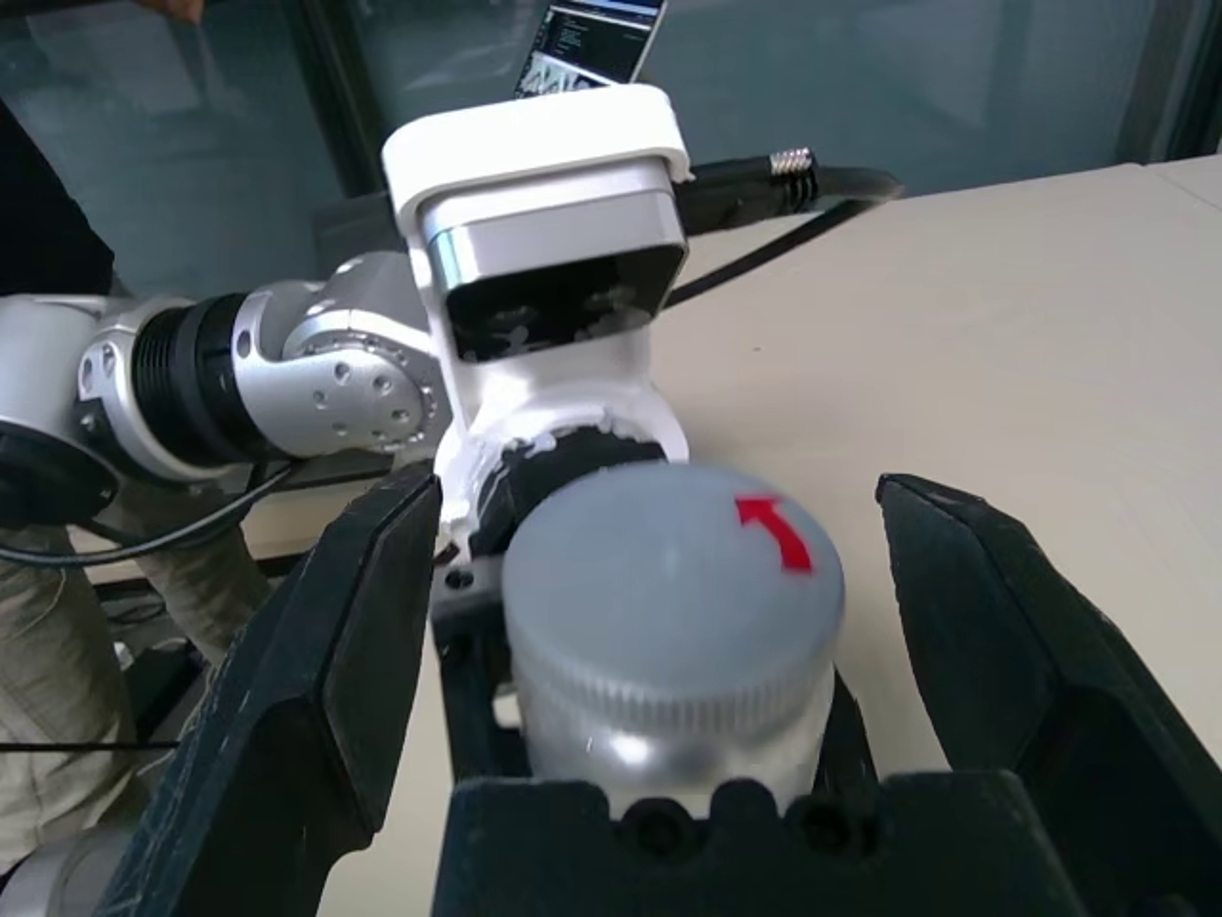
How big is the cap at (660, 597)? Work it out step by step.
Actual size ≈ 4.7 cm
Edge pixels: (505, 597), (842, 597)
Size in the image = 842 − 505 = 337 px
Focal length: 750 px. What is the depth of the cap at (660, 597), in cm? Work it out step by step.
Depth = focal length × actual size / size in the image = 750 × 4.7 / 337 = 10.5 cm
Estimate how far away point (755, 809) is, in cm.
6.1
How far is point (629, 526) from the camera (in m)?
0.113
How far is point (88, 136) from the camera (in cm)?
94.0
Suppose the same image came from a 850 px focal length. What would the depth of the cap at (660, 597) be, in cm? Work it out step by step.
Depth = focal length × actual size / size in the image = 850 × 4.7 / 337 = 11.9 cm
